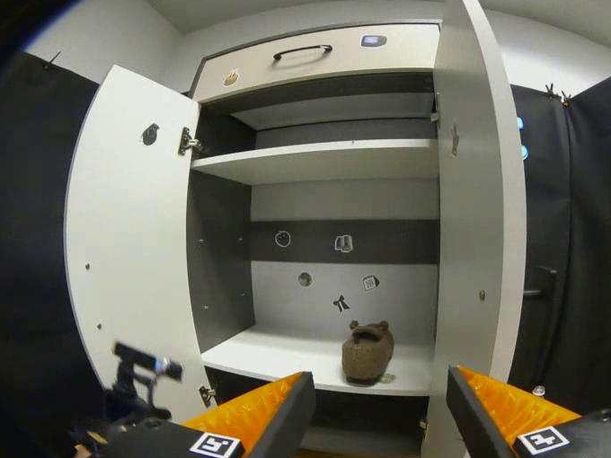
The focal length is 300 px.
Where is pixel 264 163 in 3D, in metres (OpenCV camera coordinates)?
(-0.085, -0.145, 0.558)

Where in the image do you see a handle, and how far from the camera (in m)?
[301, 52], 0.451 m

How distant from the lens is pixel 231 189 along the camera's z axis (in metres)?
0.710

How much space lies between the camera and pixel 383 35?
1.320 feet

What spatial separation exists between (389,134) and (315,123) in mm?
200

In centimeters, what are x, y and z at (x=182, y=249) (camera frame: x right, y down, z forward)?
(-24.2, 4.0, 52.5)

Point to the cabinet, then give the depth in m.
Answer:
(315,159), 0.527 m

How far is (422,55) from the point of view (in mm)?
378

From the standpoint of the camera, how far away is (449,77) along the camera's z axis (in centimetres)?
26.1

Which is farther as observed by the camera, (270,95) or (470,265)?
(270,95)

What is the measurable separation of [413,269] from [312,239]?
27.4 cm

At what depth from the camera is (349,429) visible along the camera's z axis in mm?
486

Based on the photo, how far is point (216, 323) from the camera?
2.040ft

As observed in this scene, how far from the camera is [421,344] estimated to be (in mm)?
579

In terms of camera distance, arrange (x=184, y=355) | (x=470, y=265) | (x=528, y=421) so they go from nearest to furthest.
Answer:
1. (x=528, y=421)
2. (x=470, y=265)
3. (x=184, y=355)

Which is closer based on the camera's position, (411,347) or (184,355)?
(184,355)

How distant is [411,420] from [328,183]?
0.703 metres

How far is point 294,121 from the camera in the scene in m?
0.709

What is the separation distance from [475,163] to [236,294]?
66.8cm
